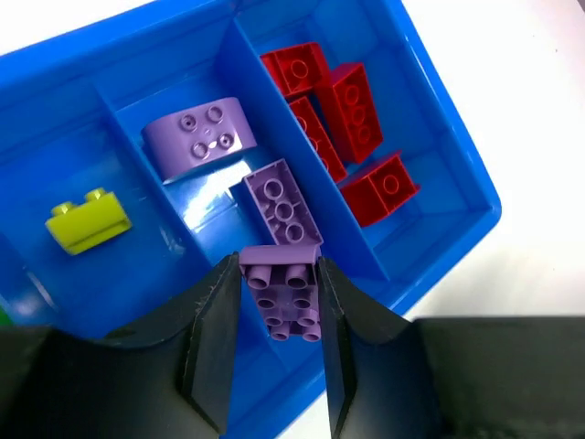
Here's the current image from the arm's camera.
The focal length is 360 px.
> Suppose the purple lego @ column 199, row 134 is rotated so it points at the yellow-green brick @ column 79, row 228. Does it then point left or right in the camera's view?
left
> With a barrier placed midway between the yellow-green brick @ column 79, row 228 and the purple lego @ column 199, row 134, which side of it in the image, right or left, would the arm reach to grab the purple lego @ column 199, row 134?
right
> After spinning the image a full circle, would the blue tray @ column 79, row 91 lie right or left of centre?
left
